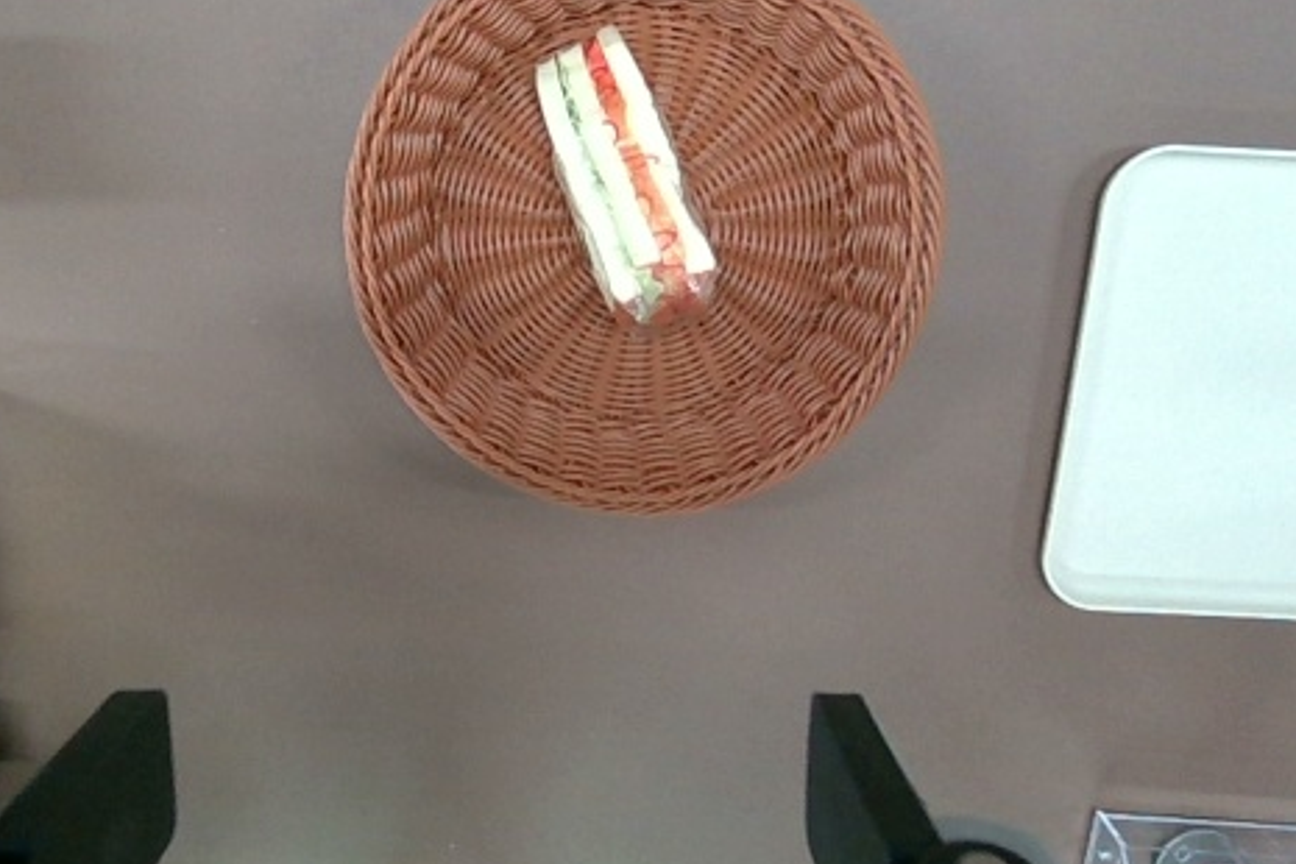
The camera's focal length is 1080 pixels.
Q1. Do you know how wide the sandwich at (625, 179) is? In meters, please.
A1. around 0.052 meters

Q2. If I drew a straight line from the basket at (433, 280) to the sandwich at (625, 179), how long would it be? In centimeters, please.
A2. around 14.5 centimeters

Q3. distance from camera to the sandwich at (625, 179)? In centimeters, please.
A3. around 47.8 centimeters

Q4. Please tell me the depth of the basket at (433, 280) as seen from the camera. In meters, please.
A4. around 0.579 meters

